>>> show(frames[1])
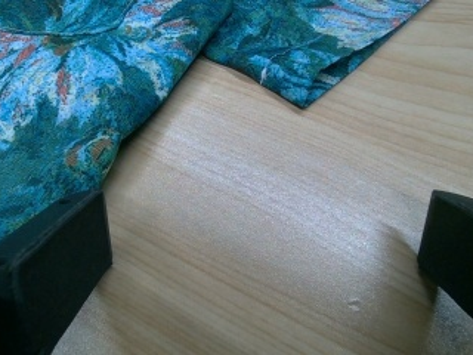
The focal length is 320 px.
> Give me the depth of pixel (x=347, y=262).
9.5 centimeters
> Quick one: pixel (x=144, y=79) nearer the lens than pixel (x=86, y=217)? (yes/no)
no
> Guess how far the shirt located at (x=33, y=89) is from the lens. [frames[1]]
11.5 centimeters
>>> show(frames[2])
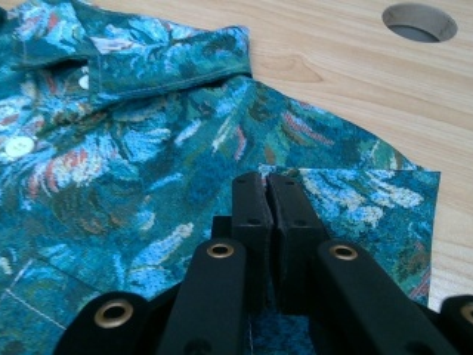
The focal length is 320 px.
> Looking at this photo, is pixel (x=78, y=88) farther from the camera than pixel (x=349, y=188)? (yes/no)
yes
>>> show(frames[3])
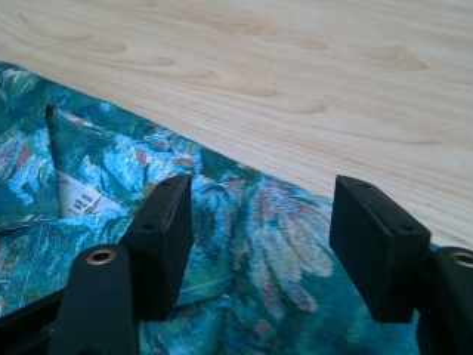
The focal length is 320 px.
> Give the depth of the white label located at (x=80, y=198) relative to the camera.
17.1 centimeters
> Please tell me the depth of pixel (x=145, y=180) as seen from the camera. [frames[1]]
10.8 centimeters
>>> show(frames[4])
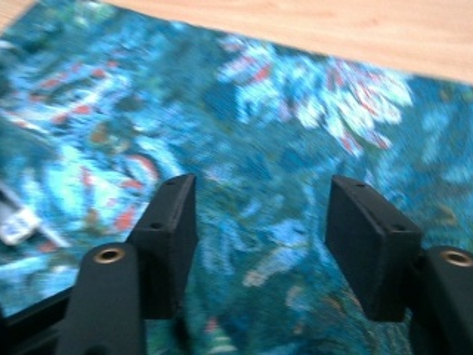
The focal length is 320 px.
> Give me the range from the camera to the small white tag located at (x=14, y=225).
14.7 centimeters
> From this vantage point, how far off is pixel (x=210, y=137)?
17.0 centimeters
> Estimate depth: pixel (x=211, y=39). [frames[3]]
25.4 centimeters
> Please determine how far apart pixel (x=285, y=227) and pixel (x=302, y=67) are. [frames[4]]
9.8 centimeters
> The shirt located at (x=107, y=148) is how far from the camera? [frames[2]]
15.6 centimeters
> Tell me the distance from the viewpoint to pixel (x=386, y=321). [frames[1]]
8.8 centimeters
